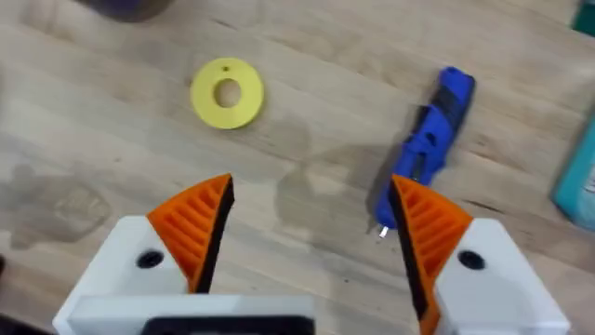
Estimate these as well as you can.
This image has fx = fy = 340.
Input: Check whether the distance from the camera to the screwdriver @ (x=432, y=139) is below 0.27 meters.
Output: No.
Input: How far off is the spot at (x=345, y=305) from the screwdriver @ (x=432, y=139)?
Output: 0.240 meters.
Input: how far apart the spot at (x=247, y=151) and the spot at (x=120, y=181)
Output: 0.172 meters.
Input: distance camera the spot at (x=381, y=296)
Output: 0.443 meters.
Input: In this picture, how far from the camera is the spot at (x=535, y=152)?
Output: 0.434 meters.
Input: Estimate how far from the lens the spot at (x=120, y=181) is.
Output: 0.445 meters.
